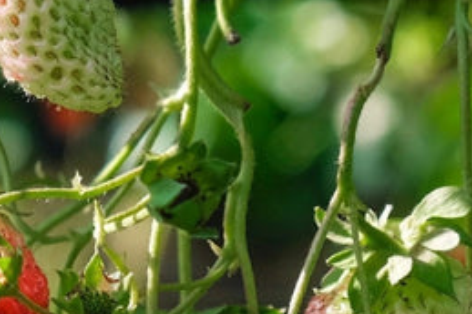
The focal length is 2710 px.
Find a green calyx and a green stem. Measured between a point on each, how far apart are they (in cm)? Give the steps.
Green calyx: pixel (401, 247), depth ≈ 46.8 cm
Green stem: pixel (467, 132), depth ≈ 46.7 cm
Offset across the image ≈ 2.3 cm
Depth offset = 46.8 - 46.7 = 0.1 cm
Total distance = √(offset across the image² + depth offset²) = √(2.3² + 0.1²) = 2.3 cm
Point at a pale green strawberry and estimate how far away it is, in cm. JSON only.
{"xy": [398, 291], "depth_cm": 46.7}
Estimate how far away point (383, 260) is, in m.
0.472
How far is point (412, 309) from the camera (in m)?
0.466
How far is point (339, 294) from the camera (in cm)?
47.3
